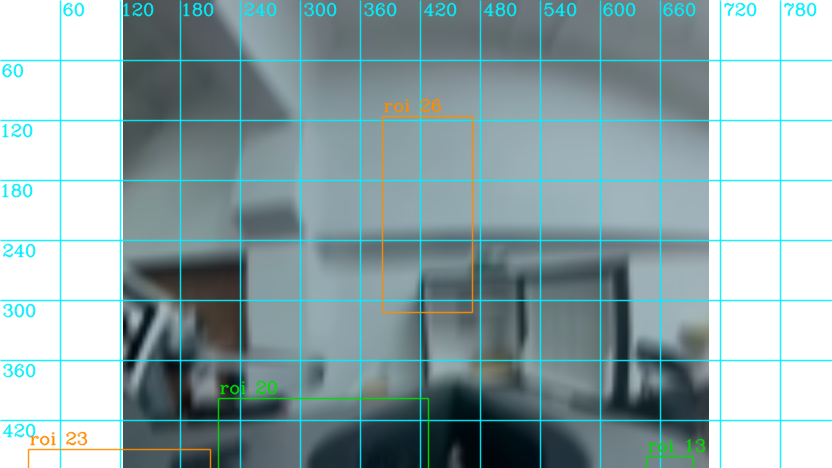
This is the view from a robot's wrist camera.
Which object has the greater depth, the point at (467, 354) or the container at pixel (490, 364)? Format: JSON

{"result": "point at (467, 354)"}

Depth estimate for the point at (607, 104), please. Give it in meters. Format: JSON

{"result_m": 1.39}

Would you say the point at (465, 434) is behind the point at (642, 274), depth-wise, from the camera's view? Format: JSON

{"result": false}

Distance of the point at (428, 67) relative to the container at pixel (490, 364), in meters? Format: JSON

{"result_m": 1.83}

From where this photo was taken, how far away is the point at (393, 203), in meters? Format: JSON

{"result_m": 1.26}

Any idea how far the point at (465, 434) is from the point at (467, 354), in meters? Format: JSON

{"result_m": 1.08}

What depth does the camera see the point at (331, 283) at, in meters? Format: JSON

{"result_m": 1.35}

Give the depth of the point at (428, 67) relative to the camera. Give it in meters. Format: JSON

{"result_m": 1.50}

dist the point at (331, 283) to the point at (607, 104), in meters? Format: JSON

{"result_m": 2.36}

